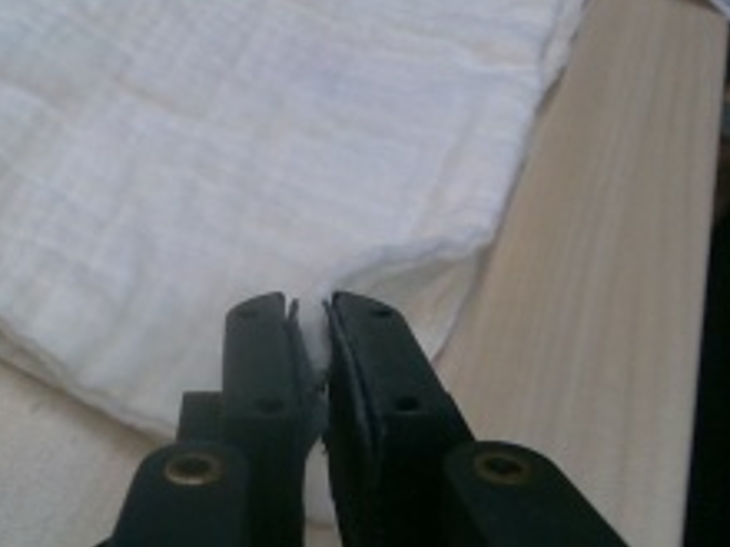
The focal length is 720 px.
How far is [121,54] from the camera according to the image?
0.596 ft

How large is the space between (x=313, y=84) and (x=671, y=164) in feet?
0.36

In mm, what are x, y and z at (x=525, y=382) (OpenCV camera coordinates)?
(35, 25, 170)

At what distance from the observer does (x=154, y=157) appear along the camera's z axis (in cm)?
16.7

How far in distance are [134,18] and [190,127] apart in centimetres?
4.1

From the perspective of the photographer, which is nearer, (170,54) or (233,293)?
(233,293)

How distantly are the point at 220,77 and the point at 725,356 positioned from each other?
17.8 centimetres

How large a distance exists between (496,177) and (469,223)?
0.81 inches

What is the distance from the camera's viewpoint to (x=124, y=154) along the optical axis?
16.4 centimetres

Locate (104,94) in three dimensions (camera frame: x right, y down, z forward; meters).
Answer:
(-0.064, -0.045, 0.173)

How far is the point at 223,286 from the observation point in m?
0.15

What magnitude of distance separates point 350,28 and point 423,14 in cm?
2.8

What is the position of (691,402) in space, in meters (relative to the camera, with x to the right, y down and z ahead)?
(0.076, 0.031, 0.184)

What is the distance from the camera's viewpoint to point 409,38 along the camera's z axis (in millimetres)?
222

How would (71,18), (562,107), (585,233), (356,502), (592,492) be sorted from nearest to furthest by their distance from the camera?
(356,502), (592,492), (71,18), (585,233), (562,107)

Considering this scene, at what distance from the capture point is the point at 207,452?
6.9cm

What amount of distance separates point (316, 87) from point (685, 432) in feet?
0.41

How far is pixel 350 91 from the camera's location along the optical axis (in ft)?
0.66

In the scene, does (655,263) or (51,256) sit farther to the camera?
(655,263)

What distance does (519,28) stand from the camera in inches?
9.38

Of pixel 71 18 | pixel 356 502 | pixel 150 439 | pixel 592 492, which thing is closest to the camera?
pixel 356 502

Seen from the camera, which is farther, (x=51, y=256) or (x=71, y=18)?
(x=71, y=18)

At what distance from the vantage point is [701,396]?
237 mm
